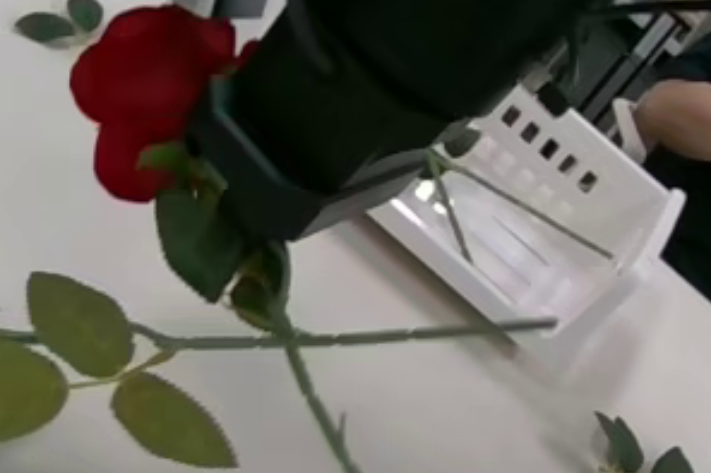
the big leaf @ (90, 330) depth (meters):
0.425
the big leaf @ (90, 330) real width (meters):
0.036
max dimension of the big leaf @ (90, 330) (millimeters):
57
